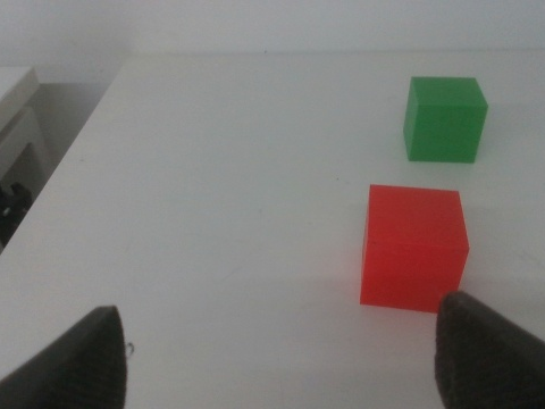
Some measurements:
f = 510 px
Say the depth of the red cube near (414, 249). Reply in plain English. Depth: 26.9 cm.
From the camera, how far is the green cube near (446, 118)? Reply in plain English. 39.4 cm or so.
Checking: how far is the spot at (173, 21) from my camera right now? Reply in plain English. About 58.8 cm.
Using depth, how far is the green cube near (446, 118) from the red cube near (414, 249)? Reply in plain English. Somewhere around 16.5 cm.
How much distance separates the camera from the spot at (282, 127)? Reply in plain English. Roughly 47.4 cm from the viewpoint.
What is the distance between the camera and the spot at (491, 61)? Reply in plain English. Close to 59.4 cm.
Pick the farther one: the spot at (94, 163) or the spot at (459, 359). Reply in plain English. It would be the spot at (94, 163).
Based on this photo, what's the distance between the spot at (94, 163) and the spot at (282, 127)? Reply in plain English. Around 16.8 cm, point to point.
